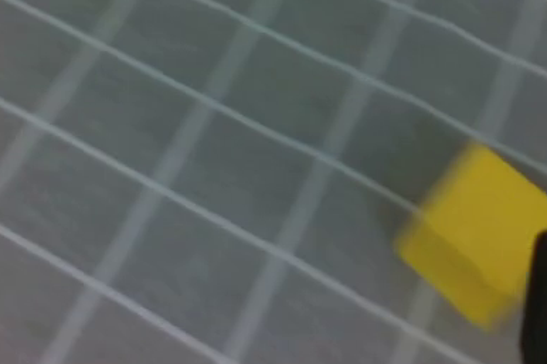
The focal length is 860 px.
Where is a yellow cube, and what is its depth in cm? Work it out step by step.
Position in the image: (481, 228)
Opposite edges: (438, 292), (529, 180)
Size in pixels = sqrt((529 - 438)**2 + (292 - 180)**2) = 144 px
Physical size ~ 4.9 cm
Depth = focal length * physical size / size in pixels = 860 * 4.9 / 144 = 29.3 cm
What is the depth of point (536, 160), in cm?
32.4
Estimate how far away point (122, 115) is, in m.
0.317
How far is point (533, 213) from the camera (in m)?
0.273
